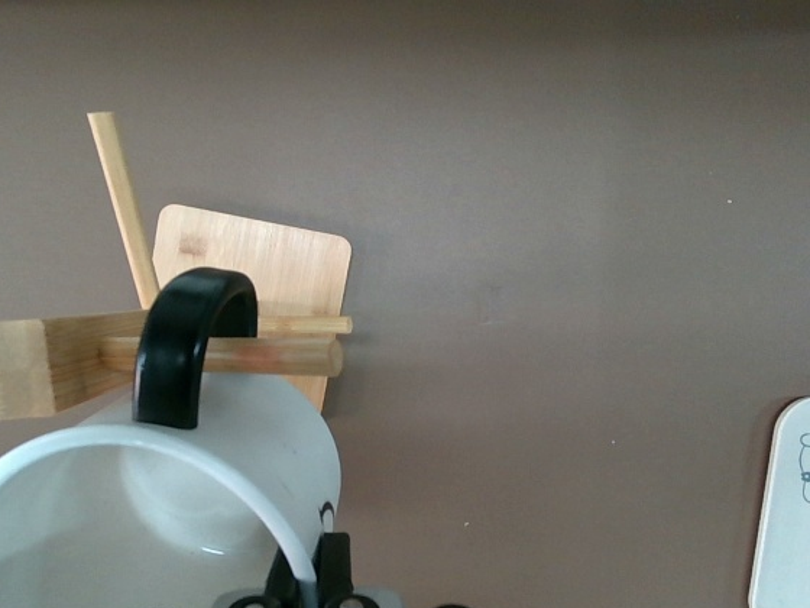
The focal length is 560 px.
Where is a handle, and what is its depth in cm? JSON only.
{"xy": [207, 303], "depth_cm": 14.2}
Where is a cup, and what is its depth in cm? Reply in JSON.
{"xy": [113, 517], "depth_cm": 19.2}
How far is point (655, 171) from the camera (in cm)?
46.4
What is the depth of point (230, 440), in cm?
14.2
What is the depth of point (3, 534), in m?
0.146
